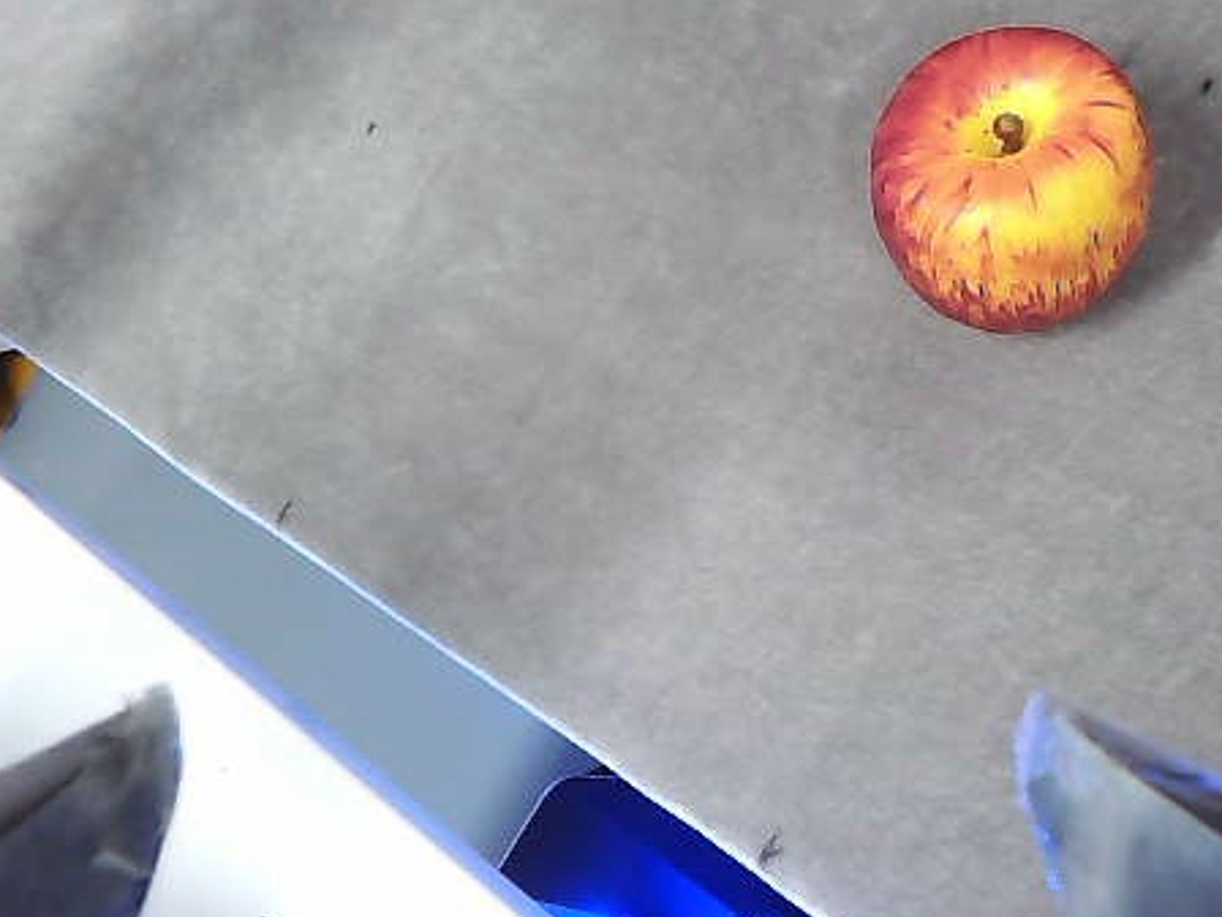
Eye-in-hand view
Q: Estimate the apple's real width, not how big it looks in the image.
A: 2.6 inches
